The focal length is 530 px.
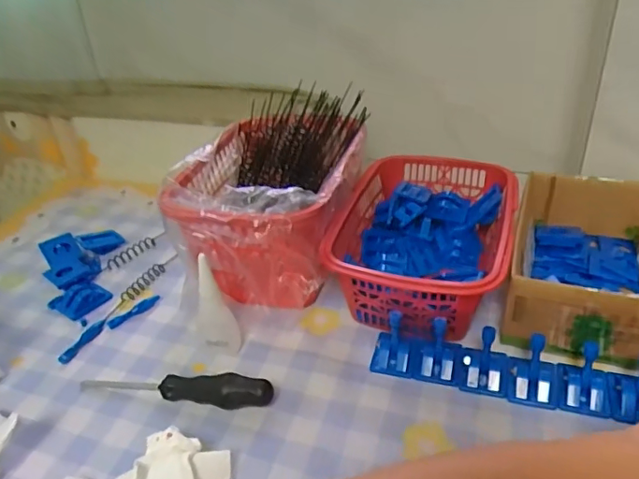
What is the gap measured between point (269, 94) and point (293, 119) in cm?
4.9

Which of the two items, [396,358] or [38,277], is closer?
[396,358]

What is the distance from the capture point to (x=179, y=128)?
28.32 inches

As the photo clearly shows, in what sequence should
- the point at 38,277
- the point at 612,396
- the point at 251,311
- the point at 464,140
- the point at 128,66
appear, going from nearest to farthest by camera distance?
the point at 612,396, the point at 251,311, the point at 38,277, the point at 464,140, the point at 128,66

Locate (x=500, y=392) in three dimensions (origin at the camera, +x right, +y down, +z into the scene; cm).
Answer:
(13.4, 11.4, 39.7)

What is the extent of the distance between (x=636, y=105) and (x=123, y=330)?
1.690 ft

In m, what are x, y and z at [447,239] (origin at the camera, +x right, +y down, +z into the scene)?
(0.128, 0.000, 0.533)

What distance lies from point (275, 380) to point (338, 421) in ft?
0.20

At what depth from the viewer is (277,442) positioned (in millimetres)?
377

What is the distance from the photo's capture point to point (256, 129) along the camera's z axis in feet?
1.95

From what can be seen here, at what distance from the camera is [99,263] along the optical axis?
0.56m

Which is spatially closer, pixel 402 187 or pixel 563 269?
pixel 563 269

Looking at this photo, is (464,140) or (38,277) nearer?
(38,277)

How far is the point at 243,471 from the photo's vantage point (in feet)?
1.17

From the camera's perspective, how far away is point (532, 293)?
1.301 ft

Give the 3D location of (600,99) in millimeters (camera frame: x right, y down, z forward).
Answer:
(266, -132, 505)

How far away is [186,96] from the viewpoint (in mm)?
702

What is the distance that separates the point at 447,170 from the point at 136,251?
347 mm

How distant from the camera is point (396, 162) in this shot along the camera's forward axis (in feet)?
1.86

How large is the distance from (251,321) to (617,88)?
39.8 cm

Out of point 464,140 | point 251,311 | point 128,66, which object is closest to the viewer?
point 251,311

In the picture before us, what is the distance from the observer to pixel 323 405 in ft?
1.32

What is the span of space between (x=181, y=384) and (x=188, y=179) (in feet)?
0.62
